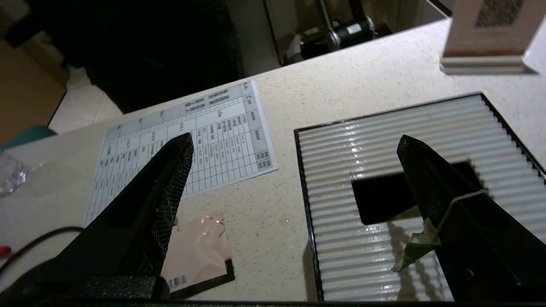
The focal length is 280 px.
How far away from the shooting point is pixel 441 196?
90 mm

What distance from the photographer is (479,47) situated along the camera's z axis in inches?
15.34

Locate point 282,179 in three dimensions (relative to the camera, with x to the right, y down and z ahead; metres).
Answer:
(0.010, 0.029, 0.365)

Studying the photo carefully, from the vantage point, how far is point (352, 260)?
0.148 m

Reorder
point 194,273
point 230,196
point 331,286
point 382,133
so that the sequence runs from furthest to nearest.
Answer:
point 230,196 > point 194,273 > point 382,133 > point 331,286

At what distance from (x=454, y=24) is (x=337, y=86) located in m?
0.173

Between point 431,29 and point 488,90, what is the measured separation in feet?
0.544

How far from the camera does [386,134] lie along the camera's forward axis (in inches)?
7.45

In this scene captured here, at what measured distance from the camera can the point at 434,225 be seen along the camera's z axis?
9.5cm

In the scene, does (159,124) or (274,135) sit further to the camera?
(159,124)

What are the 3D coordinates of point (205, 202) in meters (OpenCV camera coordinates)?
(-0.091, 0.060, 0.369)

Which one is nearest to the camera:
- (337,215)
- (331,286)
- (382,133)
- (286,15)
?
(331,286)

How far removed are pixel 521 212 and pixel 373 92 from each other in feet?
1.011

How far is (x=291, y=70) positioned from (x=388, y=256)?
407 mm

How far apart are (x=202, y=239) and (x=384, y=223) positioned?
0.238 meters

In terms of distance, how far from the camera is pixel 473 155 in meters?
0.165

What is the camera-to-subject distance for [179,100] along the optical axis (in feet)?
1.682

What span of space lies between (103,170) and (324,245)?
424 mm

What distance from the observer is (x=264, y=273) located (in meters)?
0.298

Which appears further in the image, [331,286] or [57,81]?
[57,81]

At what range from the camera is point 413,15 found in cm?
138.0

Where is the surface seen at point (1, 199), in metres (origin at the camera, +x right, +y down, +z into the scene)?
(-0.459, 0.071, 0.462)

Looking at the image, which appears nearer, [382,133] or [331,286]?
[331,286]
